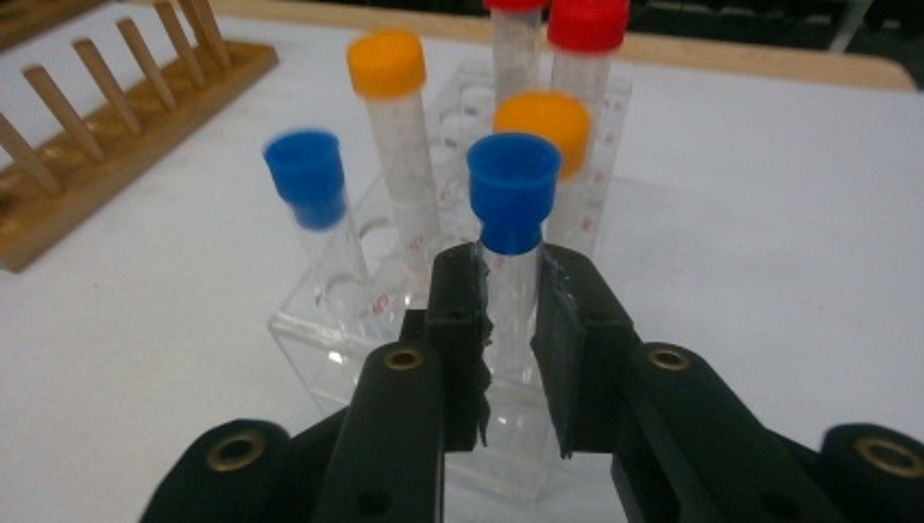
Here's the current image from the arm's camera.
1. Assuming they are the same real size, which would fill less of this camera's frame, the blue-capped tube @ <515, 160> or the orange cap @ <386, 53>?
the orange cap
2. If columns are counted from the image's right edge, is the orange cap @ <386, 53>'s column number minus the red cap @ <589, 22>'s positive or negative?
positive
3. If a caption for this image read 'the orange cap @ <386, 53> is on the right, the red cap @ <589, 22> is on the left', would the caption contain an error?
yes
